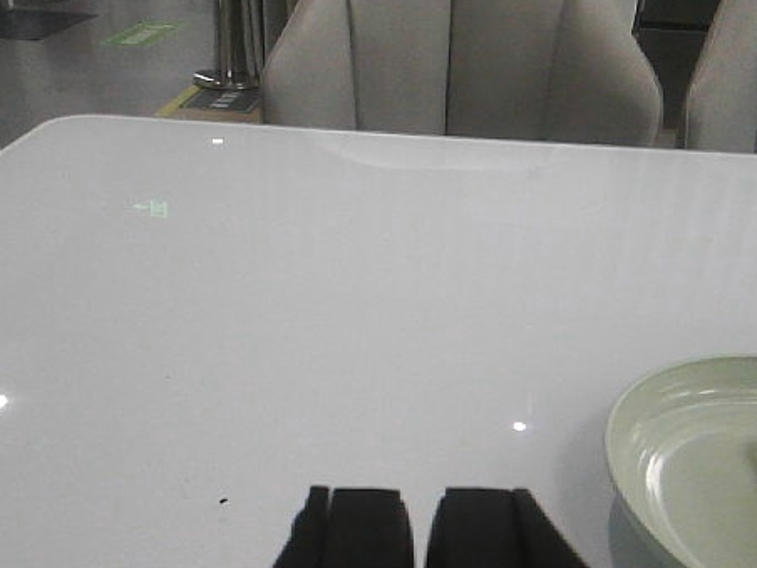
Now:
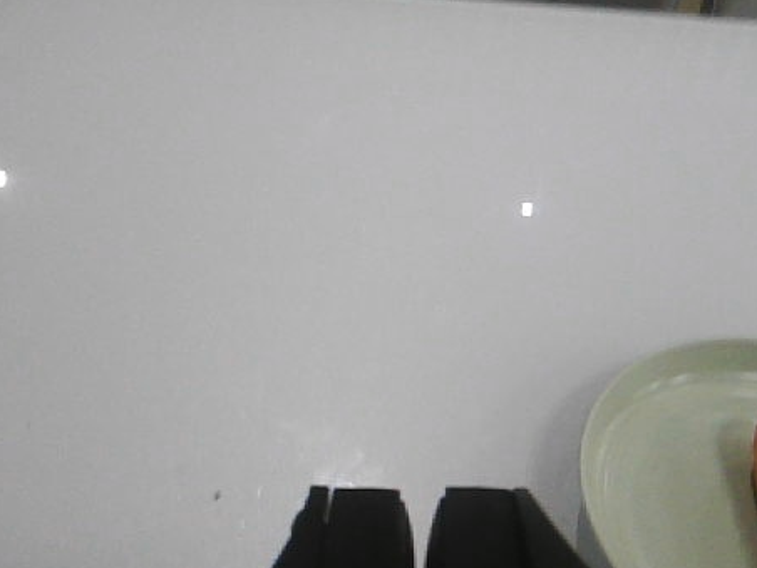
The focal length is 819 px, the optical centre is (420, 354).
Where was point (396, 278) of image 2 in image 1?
[403, 329]
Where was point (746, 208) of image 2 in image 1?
[742, 277]
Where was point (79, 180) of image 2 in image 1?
[95, 258]
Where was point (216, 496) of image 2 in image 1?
[222, 501]
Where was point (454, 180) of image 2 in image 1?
[457, 258]
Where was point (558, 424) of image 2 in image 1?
[577, 441]
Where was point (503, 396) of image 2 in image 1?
[517, 419]
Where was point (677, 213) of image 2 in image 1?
[675, 281]
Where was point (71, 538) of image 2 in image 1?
[60, 540]
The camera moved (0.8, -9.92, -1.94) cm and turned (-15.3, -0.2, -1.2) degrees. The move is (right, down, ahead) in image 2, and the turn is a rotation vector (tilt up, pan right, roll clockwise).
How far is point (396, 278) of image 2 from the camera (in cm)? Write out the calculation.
Same point in image 1: (403, 329)
Lens distortion: small
With the camera's turn undone = (403, 329) rotated by (15.3, 0.2, 1.2) degrees = (408, 103)
Parallax in y = 103 − 278 = -175 px
Pixels from centre = 103 − 354 = -251 px
Depth = (focal length × move down − pixels from centre × move ahead) ÷ parallax = (819 × (-9.92) − (-251) × (-1.94)) ÷ (-175) = (-8124.48 − 486.94) ÷ (-175) = -8611.42 ÷ (-175) = 49.2 cm
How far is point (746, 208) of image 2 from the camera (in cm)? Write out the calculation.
Same point in image 1: (742, 277)
Lens distortion: small
With the camera's turn undone = (742, 277) rotated by (15.3, 0.2, 1.2) degrees = (770, 52)
Parallax in y = 52 − 208 = -156 px
Pixels from centre = 52 − 354 = -302 px
Depth = (focal length × move down − pixels from centre × move ahead) ÷ parallax = (819 × (-9.92) − (-302) × (-1.94)) ÷ (-156) = (-8124.48 − 585.88) ÷ (-156) = -8710.36 ÷ (-156) = 55.8 cm
